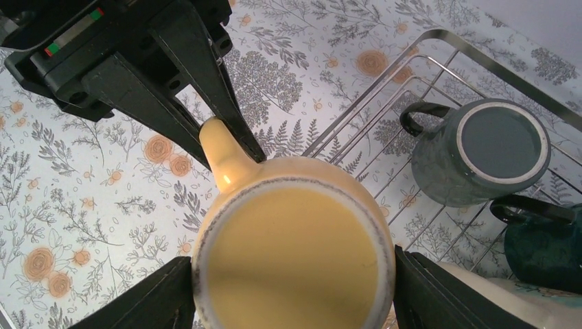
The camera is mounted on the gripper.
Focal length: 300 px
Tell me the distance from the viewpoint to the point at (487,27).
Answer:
392 millimetres
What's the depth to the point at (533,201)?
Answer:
253 millimetres
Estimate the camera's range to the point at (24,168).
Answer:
400 millimetres
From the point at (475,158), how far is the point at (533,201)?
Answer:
72 millimetres
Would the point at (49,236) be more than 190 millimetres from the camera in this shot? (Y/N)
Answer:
Y
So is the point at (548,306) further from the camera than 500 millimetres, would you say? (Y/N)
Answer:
N
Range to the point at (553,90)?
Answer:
363 millimetres
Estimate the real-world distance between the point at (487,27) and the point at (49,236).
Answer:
637 millimetres
